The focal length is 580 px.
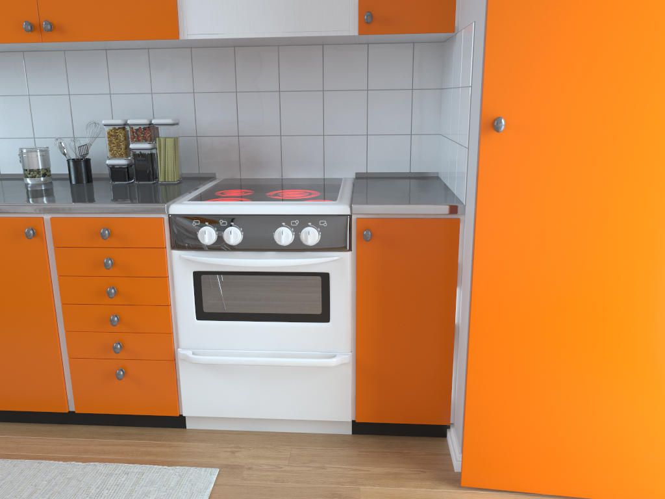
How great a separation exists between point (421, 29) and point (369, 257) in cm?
82

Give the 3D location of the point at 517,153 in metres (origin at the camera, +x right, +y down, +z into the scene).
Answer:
(0.54, -0.24, 1.53)

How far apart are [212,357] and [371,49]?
139cm

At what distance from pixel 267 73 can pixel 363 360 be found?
49.8 inches

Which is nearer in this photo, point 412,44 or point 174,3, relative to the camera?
point 174,3

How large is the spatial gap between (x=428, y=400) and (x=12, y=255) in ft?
5.07

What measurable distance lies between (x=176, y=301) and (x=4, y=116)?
1.32 meters

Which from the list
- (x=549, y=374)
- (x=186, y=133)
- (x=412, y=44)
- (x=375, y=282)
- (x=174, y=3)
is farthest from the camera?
(x=186, y=133)

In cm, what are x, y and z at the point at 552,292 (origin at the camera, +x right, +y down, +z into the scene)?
(66, 14, 161)

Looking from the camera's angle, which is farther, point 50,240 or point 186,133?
point 186,133

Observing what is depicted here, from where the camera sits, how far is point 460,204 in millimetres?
1843

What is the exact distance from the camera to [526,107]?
1.50m

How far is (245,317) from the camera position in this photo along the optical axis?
2.00m

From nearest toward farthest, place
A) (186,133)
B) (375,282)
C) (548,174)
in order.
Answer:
(548,174) < (375,282) < (186,133)

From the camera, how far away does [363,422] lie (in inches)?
81.2

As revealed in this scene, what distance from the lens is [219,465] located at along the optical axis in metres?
1.95

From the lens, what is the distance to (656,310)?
5.16ft

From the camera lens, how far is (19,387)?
2.15 m

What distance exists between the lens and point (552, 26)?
1.44 metres

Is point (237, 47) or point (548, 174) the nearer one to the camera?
point (548, 174)

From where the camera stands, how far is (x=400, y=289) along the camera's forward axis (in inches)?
75.9

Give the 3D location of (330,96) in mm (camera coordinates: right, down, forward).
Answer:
(66, -622, 2442)

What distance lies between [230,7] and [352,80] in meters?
0.61
